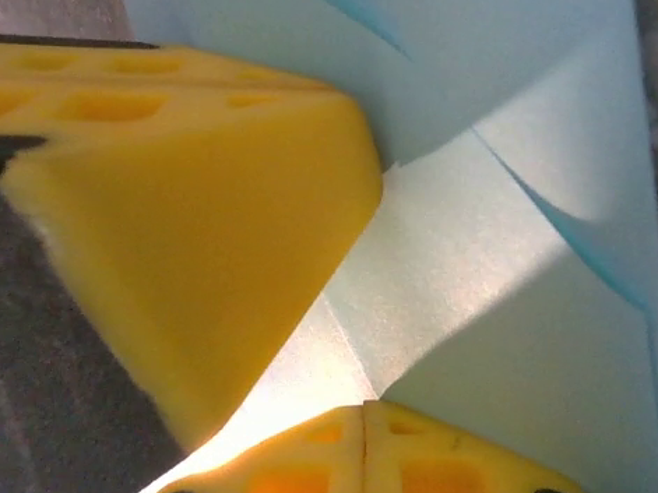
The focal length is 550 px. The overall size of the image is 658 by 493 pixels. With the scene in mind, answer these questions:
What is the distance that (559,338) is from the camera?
0.06m

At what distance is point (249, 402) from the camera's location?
13.4 centimetres

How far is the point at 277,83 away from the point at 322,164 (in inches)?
0.63

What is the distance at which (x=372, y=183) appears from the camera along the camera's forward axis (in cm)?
6.8

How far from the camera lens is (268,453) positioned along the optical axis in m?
0.07

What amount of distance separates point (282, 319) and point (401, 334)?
0.085 ft

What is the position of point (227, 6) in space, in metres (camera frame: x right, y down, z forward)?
(-0.016, -0.037, 0.084)

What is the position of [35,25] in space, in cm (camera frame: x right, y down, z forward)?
(-8.3, -6.3, 15.5)

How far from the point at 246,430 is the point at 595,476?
0.10 metres

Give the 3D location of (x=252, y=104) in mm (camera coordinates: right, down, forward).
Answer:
(-9, -16, 62)

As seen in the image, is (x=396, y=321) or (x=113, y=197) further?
(x=396, y=321)

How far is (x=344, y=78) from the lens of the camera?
7.0 cm

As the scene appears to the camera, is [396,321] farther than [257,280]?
Yes

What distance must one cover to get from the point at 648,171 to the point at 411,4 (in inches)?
1.19

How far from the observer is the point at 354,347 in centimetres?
9.2

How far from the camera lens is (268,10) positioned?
77mm

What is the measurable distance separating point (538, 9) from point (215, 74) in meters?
0.04

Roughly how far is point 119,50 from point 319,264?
0.05m

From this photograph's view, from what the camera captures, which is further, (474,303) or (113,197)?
(474,303)

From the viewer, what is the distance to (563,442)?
0.07 m

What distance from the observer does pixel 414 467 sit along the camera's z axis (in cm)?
7.2
